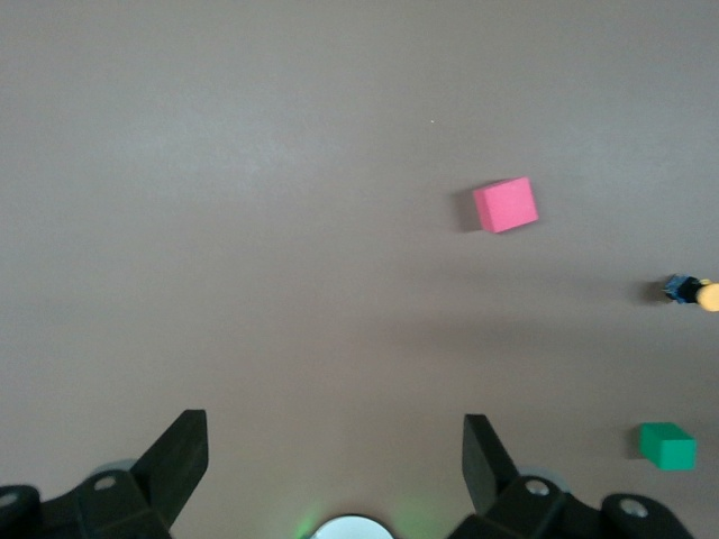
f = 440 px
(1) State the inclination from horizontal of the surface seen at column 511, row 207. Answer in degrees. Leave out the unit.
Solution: 1
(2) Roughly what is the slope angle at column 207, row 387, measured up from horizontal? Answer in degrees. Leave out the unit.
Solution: 0
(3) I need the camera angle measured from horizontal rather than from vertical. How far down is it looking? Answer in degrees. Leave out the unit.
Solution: 81
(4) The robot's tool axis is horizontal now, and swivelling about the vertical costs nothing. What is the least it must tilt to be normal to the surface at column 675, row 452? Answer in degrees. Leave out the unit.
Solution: 87
